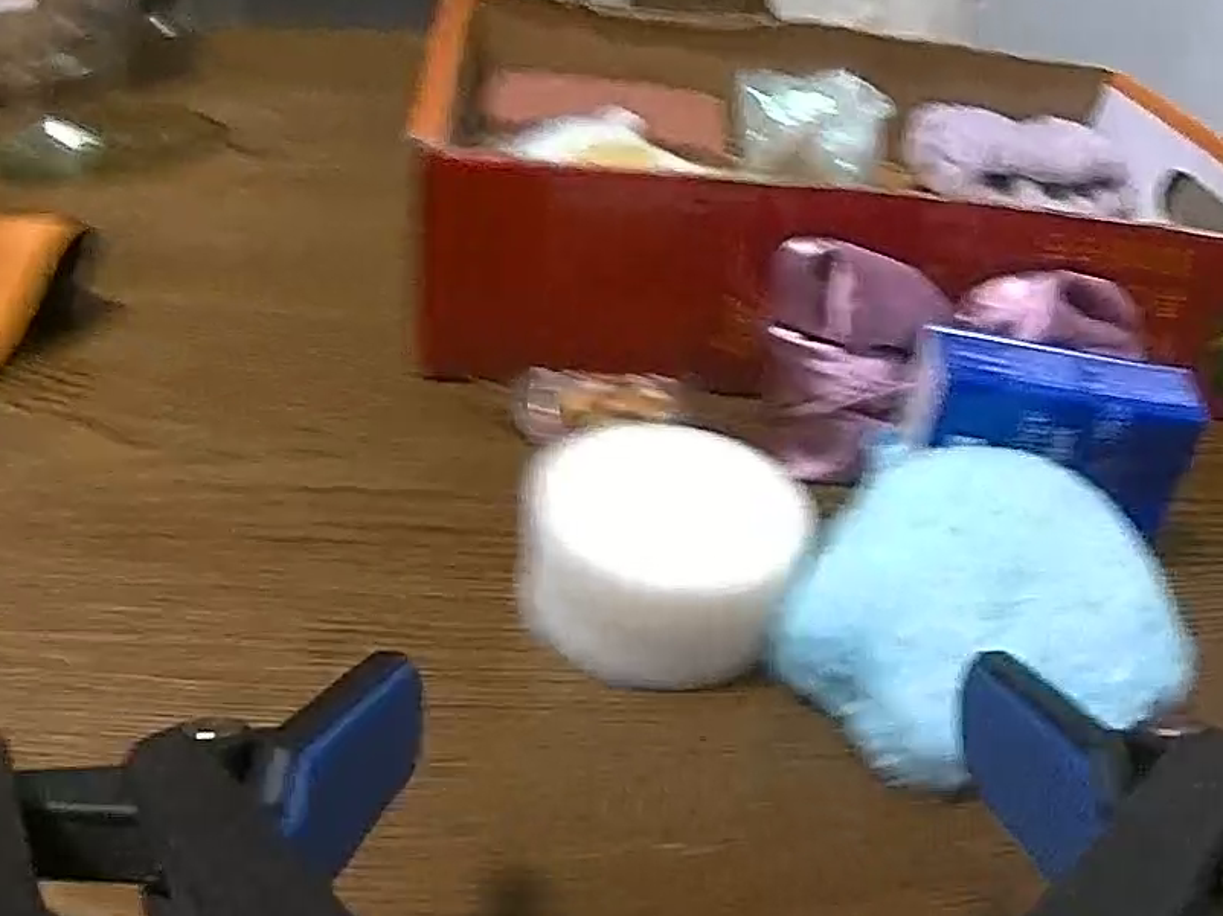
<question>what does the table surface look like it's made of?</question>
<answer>wood, or wood-look laminate</answer>
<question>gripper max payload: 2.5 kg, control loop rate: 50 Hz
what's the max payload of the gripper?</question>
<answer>2.5 kg</answer>
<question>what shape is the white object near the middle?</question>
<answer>short cylinder</answer>
<question>Estimate the camera's range to the pink pouches at 841,352. Answer in a sentence.</question>
<answer>I'd say 29.2 cm.</answer>
<question>The white cylinder at 664,576 — how wide is it in reality? Tell me briefly.</question>
<answer>Looks like 6.0 cm.</answer>
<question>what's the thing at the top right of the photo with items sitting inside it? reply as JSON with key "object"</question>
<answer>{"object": "open box"}</answer>
